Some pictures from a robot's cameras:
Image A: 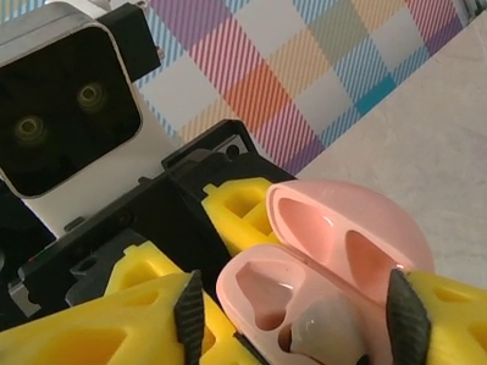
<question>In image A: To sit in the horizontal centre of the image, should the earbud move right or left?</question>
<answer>left</answer>
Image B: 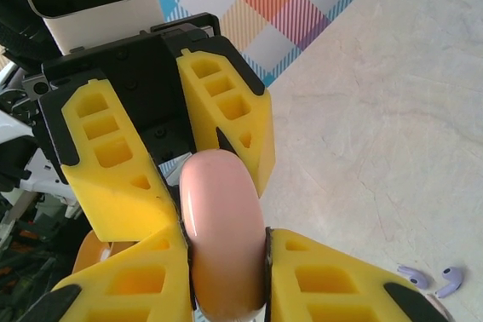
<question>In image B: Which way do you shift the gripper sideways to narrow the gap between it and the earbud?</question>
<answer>right</answer>
